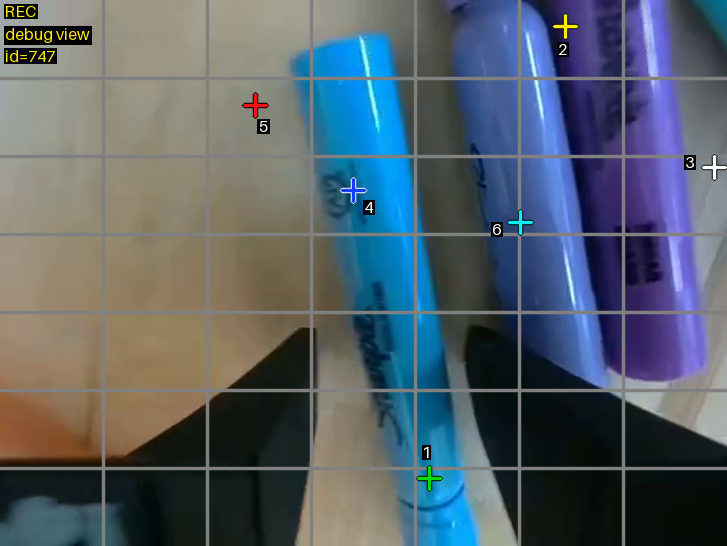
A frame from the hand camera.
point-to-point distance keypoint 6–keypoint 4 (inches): 1.2
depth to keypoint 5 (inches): 3.9
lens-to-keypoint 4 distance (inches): 3.3
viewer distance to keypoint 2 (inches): 3.3
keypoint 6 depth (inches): 3.5
